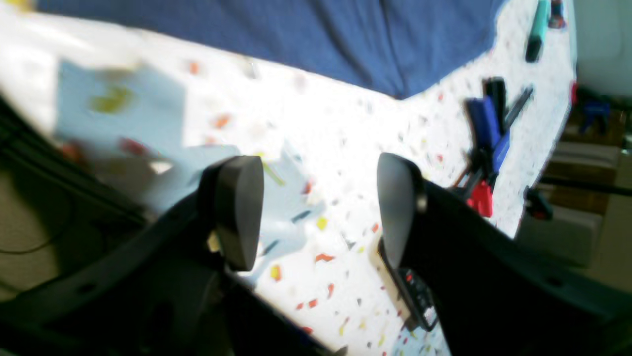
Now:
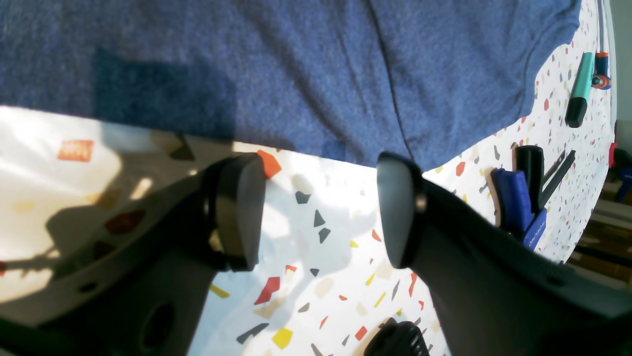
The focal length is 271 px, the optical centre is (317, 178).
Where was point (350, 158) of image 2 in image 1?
[341, 77]
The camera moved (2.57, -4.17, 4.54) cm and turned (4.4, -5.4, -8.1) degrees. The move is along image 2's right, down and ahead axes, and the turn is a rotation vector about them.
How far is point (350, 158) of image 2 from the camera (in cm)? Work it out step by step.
Same point in image 1: (341, 77)
Lens distortion: small
Without the rotation = (341, 77) rotated by (-4.4, 5.4, 8.1) degrees = (379, 105)
Disparity in y = 105 − 158 = -53 px
Pixels from centre = 105 − 178 = -73 px
Depth = (focal length × move down − pixels from centre × move ahead) ÷ disparity = (271 × (-4.17) − (-73) × 4.54) ÷ (-53) = (-1130.07 − (-331.42)) ÷ (-53) = -798.65 ÷ (-53) = 15.1 cm
